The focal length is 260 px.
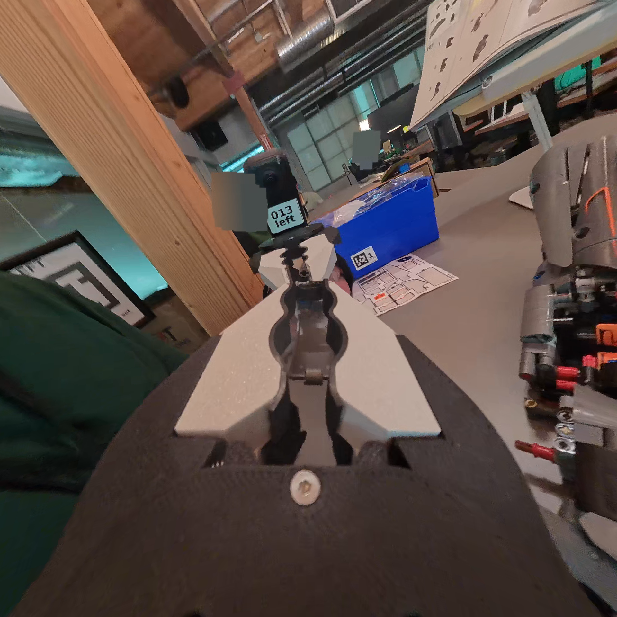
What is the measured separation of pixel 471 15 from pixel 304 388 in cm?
56.7

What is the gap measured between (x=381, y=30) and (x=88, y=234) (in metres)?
5.598

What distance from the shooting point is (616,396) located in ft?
0.400

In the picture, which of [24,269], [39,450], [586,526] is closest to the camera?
[586,526]

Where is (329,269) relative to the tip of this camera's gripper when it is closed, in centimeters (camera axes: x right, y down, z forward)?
(1.4, -1.3, 3.4)

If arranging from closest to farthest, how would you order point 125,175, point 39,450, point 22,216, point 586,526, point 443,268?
point 586,526 < point 39,450 < point 443,268 < point 125,175 < point 22,216

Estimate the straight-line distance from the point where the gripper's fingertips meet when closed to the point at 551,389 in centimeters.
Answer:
15.6

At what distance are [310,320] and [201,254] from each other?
57.8 cm

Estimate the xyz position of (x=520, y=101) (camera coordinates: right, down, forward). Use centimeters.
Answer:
(191.4, -187.1, 234.2)

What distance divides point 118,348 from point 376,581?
1.205 ft

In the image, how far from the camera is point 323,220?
0.452 m

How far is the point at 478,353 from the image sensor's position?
21.8cm

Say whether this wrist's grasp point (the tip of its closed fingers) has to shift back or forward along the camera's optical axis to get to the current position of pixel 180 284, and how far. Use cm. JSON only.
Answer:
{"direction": "forward", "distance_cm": 52.3}

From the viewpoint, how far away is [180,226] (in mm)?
611

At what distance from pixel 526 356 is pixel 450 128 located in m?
1.726

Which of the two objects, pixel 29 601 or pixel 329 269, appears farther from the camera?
pixel 329 269

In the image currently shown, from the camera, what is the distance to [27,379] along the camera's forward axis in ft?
0.748

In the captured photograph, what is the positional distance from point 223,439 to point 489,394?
0.642 ft

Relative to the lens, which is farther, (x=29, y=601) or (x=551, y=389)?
(x=551, y=389)

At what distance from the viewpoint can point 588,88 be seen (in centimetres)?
152.8

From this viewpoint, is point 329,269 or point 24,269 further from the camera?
point 24,269

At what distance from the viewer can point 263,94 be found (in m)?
4.845

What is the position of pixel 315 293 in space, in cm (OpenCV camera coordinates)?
(0.4, -0.8, 14.8)

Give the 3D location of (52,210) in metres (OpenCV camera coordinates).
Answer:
(-2.408, -0.922, 2.438)

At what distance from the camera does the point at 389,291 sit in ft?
1.246

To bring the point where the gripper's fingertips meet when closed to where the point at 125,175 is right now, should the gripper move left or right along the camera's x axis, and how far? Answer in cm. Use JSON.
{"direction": "left", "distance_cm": 40.1}

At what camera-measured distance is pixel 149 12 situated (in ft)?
9.531
